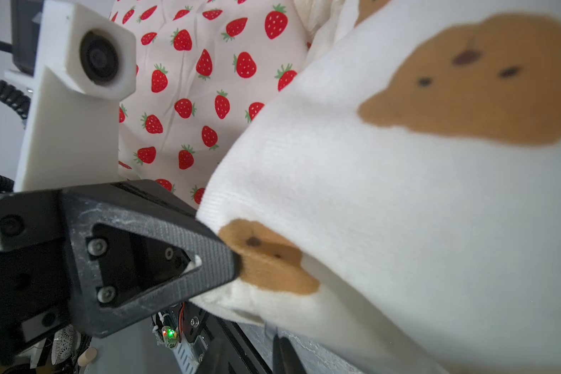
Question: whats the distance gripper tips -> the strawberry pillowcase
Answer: The strawberry pillowcase is 19.9 cm away.

